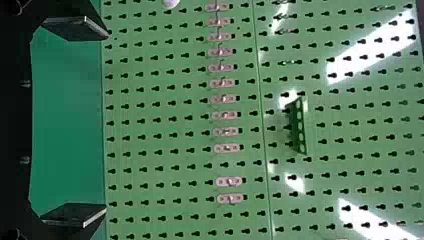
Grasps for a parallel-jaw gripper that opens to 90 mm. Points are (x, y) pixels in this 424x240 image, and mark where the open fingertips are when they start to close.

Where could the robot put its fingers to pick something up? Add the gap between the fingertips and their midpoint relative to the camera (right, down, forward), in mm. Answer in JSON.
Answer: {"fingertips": [[290, 124], [315, 127]], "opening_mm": 70, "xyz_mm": [253, 11, 606]}

